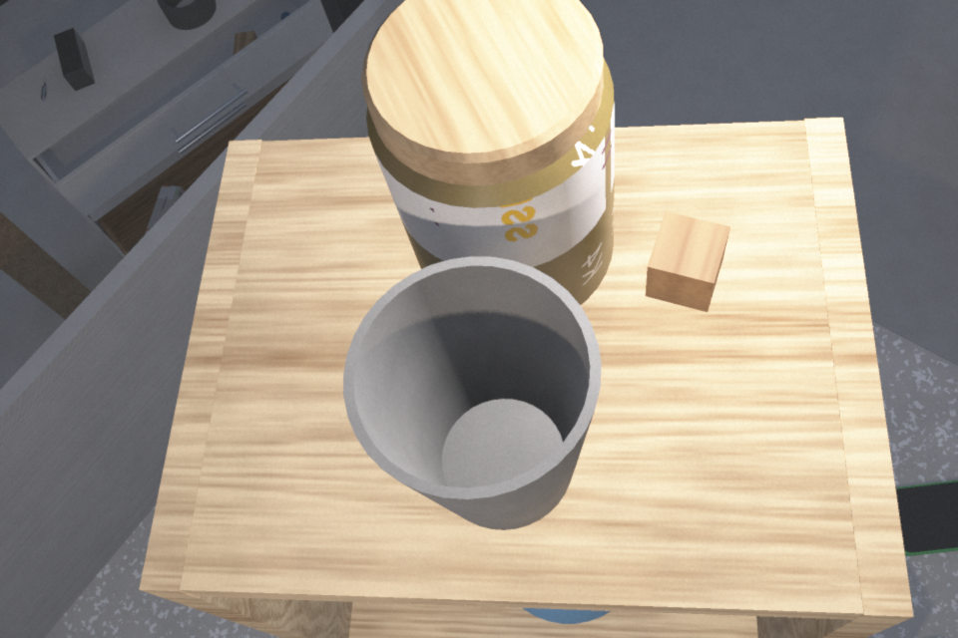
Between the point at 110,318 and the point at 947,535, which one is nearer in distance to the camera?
the point at 110,318

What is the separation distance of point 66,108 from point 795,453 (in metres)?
1.749

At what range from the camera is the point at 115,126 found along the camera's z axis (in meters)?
1.857

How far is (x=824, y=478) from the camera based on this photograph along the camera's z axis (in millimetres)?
308

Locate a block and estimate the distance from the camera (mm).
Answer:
(686, 261), 323 mm

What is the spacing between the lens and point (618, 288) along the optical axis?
34.9cm

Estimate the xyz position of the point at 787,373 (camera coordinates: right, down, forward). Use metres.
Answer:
(0.110, 0.019, 0.326)

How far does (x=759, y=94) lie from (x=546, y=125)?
2152mm

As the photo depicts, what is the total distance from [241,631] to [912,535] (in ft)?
2.357

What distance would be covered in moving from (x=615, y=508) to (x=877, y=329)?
0.847 m

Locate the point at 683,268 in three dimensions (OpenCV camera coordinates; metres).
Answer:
(0.072, -0.018, 0.322)

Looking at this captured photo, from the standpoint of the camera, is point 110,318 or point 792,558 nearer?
point 792,558

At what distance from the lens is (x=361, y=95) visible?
1.001m

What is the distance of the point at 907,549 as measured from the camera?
940mm

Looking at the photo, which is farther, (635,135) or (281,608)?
(281,608)

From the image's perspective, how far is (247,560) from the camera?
32.3cm

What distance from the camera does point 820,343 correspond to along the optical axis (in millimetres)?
329

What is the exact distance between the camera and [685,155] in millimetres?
370
